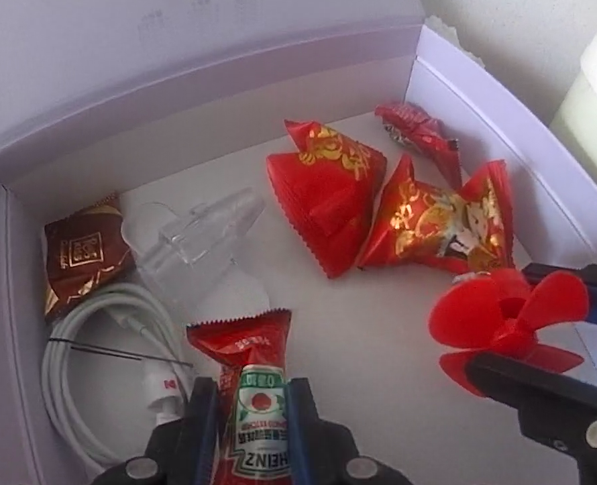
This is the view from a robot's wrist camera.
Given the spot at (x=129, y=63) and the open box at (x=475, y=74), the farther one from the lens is the open box at (x=475, y=74).
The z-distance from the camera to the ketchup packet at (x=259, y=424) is 104 mm.
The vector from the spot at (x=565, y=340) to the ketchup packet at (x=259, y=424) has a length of 143 mm.
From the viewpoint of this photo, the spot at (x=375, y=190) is 167 mm away.
